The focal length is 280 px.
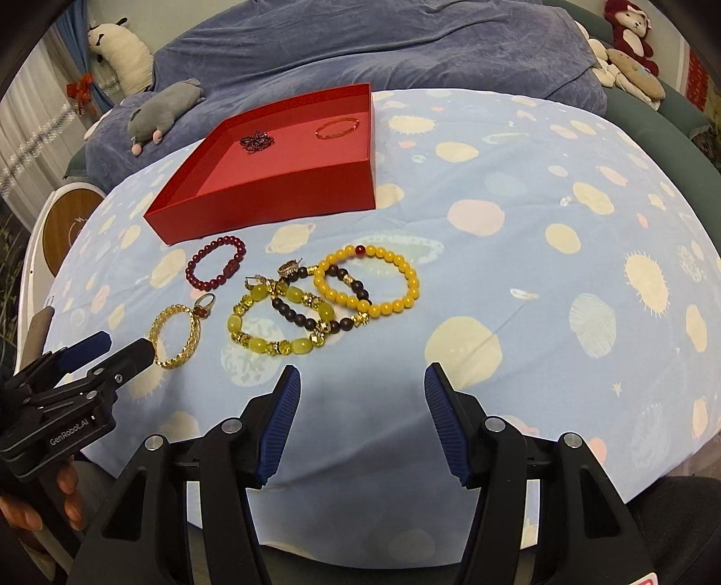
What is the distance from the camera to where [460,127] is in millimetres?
289

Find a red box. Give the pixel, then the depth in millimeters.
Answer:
[271,200], 215 millimeters

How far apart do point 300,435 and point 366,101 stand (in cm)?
41.1

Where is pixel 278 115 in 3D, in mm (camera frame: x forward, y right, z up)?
(343, -127, 286)

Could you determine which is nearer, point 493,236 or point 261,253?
point 493,236

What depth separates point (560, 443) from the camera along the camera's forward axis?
0.060 m

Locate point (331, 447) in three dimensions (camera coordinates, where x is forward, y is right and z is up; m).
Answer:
(0.138, -0.017, -0.080)

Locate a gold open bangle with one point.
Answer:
[175,335]

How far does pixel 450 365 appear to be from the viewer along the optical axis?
0.151 m

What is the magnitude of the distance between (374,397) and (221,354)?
11.3cm

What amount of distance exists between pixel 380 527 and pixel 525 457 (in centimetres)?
9.8

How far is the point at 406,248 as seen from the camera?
0.652 ft

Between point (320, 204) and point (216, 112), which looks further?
point (216, 112)

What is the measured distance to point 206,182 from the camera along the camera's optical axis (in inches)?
12.51

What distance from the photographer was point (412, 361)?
157 mm

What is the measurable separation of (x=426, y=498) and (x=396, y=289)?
13.0 centimetres

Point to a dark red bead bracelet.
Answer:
(215, 268)

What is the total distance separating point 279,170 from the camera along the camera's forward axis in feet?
0.949

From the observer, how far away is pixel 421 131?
29.0 centimetres

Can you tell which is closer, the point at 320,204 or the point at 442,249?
the point at 442,249
